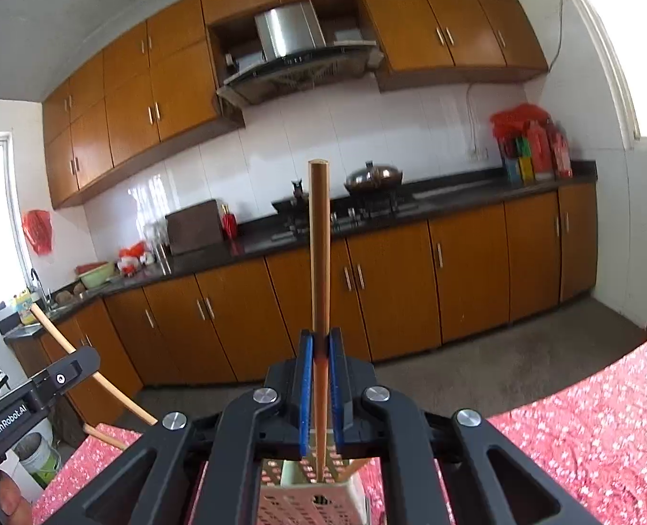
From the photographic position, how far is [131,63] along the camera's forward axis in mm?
1282

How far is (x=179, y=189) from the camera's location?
1.898 meters

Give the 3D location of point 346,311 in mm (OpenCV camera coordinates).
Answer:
(111, 240, 1431)

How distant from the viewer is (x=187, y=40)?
1252mm

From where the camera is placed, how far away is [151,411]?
1441 millimetres

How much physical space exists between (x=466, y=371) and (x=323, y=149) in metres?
1.534

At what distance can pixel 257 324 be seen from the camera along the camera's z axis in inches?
57.75

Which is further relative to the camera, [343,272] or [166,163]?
[166,163]

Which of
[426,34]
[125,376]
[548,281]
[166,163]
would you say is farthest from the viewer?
[166,163]

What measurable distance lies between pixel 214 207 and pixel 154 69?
1.049 m

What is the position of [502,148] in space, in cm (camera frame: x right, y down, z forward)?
(120.7, -77.0, 160.7)

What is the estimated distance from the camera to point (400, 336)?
1464mm

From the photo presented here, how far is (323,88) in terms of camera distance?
1679mm

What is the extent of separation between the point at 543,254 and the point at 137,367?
8.628 feet

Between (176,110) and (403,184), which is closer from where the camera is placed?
(176,110)

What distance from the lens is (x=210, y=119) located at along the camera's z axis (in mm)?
1404

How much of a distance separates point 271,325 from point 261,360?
237mm

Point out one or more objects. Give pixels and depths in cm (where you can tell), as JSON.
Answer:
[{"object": "red flowered bench", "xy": [583, 430]}, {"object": "perforated green holder", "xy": [312, 501], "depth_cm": 19.7}]
